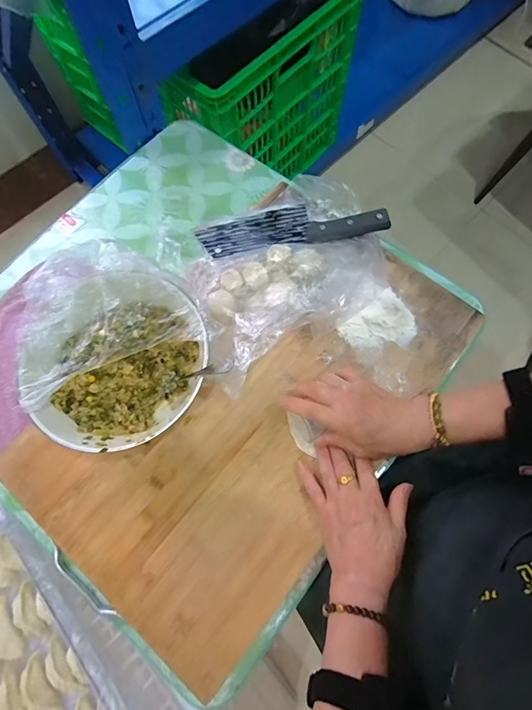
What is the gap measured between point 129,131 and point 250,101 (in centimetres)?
26.2

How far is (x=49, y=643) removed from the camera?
0.481 metres

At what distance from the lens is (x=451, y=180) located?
1.153 metres

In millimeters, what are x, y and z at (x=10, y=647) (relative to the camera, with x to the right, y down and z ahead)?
(-325, 372, 472)

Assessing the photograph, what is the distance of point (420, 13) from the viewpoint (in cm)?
123.8

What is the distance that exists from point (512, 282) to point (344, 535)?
104.4 cm

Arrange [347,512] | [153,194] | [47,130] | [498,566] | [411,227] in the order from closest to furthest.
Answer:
[498,566], [347,512], [153,194], [47,130], [411,227]

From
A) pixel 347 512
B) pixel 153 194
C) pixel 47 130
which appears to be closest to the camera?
pixel 347 512

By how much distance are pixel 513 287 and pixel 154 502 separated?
1138 mm

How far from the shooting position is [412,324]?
492mm

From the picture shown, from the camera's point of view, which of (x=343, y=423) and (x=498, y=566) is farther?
(x=343, y=423)

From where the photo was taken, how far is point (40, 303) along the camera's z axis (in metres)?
0.406

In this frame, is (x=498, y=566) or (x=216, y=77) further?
(x=216, y=77)

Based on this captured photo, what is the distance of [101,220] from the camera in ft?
1.875

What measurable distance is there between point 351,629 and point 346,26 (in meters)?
1.013

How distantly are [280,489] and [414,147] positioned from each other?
1231 mm

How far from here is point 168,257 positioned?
0.517 metres

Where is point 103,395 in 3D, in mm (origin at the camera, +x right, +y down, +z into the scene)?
(-187, 46, 427)

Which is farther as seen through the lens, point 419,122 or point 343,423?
point 419,122

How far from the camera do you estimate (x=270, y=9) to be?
2.130ft

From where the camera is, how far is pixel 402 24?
1.285 metres

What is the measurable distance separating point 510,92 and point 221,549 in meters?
1.706

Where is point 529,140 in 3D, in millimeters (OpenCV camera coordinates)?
(694, -567, 980)
